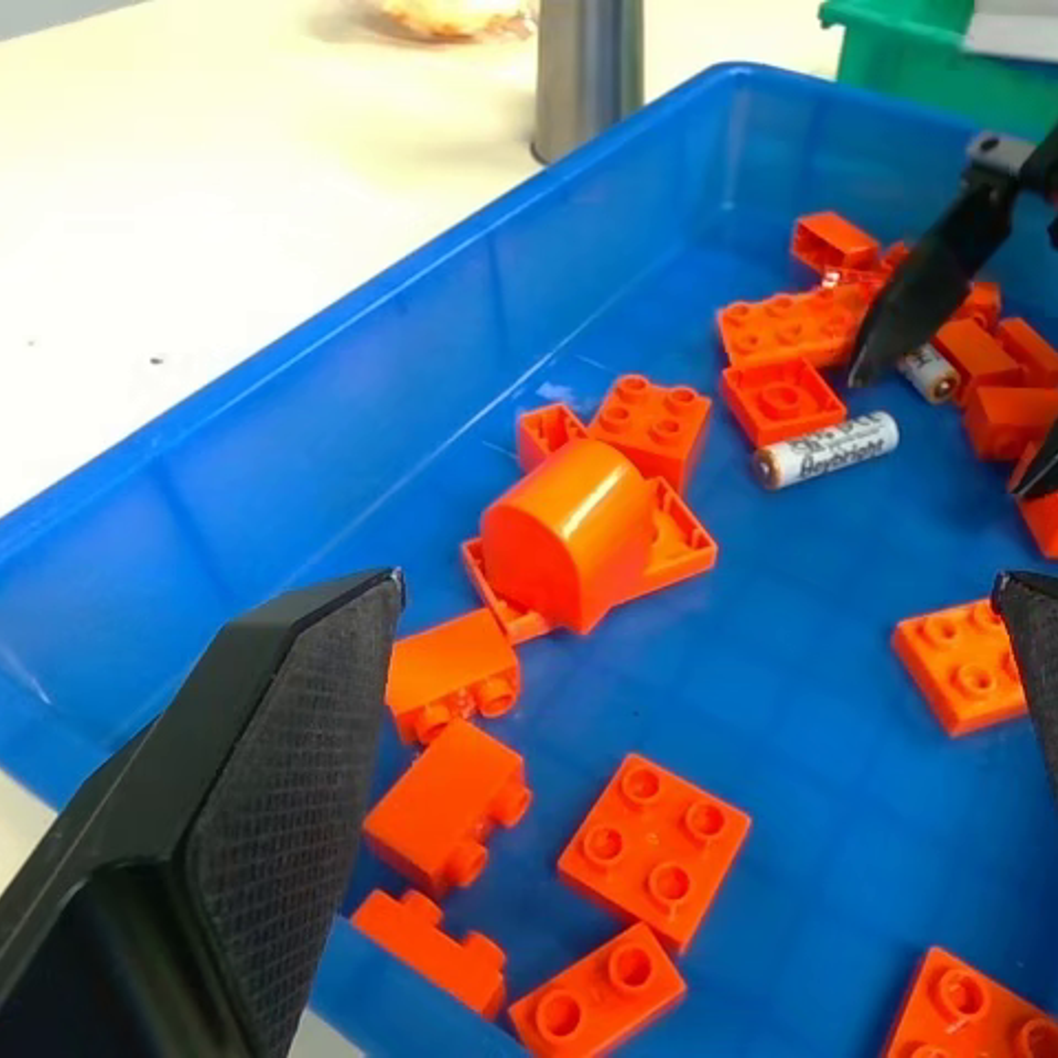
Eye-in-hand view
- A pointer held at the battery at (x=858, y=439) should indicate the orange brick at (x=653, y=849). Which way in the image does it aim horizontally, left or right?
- left
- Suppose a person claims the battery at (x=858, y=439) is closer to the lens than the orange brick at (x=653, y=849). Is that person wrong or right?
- wrong
